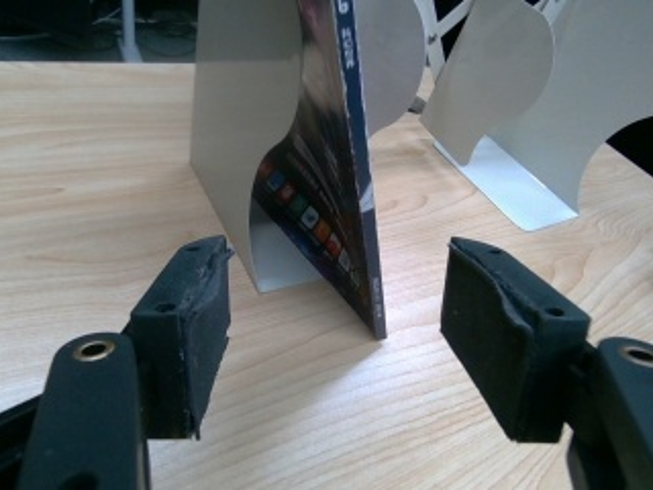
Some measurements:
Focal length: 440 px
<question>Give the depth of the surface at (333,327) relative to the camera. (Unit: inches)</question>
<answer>10.9 inches</answer>
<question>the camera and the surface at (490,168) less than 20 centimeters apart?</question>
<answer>Nope</answer>
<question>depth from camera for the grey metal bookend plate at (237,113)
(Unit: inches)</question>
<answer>9.5 inches</answer>
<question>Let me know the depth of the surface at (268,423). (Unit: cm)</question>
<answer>22.4 centimeters</answer>
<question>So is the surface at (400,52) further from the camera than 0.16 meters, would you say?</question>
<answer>Yep</answer>
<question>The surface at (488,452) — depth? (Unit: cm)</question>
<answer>24.8 centimeters</answer>
